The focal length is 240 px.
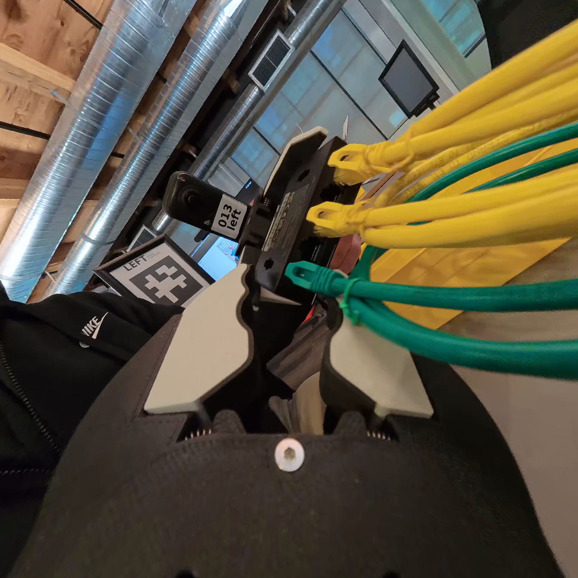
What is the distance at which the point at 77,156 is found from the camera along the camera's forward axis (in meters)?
2.36

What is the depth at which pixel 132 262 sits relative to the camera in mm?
724

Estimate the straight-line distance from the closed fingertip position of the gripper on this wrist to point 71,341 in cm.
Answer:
30.9

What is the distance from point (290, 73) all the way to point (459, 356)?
221.29 inches

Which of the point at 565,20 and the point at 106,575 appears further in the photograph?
the point at 565,20

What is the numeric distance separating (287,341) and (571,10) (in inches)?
48.60

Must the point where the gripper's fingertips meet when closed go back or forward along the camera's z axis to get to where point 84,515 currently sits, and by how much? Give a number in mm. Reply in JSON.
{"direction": "back", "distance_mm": 99}

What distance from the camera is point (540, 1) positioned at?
0.77 meters

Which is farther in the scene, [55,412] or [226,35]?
[226,35]

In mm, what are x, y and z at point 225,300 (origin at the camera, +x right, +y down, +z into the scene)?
(-26, 5, 98)

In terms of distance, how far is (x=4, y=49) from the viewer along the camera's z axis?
69.41 inches

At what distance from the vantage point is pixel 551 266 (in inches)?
9.98

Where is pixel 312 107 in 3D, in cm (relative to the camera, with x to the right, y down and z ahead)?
(42.6, -330.5, 442.6)

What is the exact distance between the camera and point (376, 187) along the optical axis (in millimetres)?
1358

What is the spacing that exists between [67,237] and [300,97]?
14.595ft

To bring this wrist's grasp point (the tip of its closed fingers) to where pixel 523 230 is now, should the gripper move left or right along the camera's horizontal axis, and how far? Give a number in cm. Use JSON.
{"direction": "right", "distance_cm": 5.1}

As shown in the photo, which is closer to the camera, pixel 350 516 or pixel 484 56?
pixel 350 516

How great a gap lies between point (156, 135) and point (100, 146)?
24.79 inches

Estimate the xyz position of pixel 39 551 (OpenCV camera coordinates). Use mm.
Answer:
(-41, 44, 40)

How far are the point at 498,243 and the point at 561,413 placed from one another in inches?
7.82

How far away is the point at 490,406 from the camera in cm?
20.3

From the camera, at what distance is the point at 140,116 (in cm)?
297.1

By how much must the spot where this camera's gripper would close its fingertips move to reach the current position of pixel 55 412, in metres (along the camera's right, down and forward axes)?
(-0.215, 0.124, 0.080)

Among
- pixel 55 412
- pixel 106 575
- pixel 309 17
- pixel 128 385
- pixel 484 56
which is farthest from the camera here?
pixel 484 56

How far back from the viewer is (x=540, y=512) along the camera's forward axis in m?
0.14

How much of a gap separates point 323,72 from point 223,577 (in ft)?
18.75

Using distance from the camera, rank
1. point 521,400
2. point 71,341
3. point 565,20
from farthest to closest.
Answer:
point 565,20, point 71,341, point 521,400
